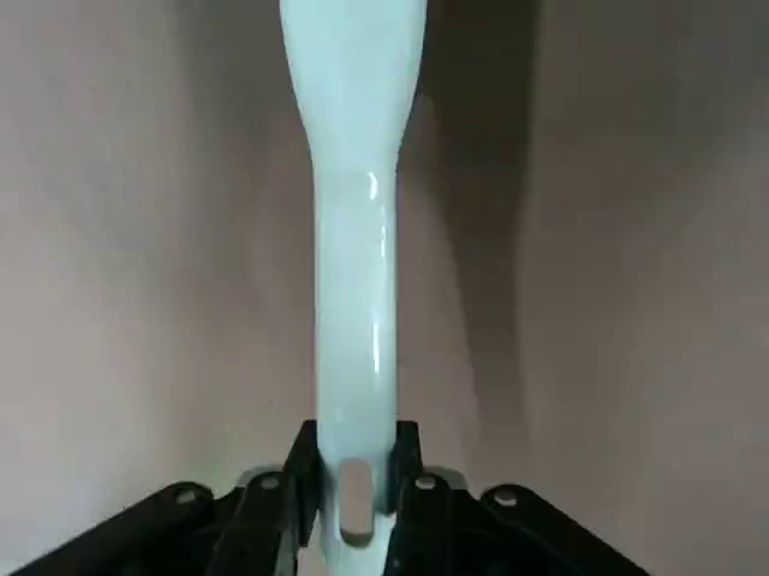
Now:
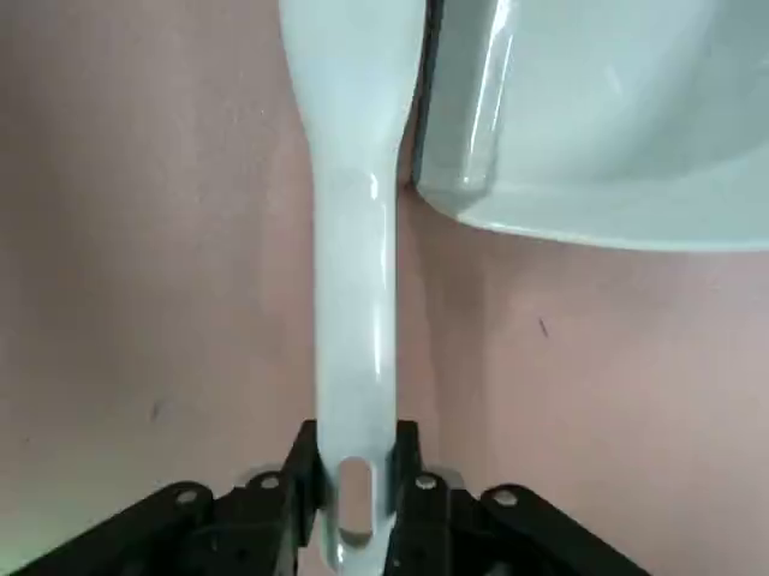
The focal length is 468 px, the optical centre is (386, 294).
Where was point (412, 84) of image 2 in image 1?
moved
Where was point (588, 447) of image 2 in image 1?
out of view
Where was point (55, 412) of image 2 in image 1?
[296, 378]
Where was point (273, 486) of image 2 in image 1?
on the gripper
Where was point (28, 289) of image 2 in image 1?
[282, 260]
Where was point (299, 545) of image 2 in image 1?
on the gripper
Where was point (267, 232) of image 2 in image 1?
[536, 182]
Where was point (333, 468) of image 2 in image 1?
moved
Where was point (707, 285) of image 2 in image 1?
out of view
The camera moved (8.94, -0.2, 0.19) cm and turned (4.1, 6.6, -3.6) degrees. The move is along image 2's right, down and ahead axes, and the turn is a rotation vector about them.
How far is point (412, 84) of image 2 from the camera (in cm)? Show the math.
Match in image 1: it moved, so can't triangulate
Depth by eye ~ 12.5 cm
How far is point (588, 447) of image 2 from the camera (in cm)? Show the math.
Match in image 1: out of view, so can't triangulate
Depth by eye ~ 22.8 cm
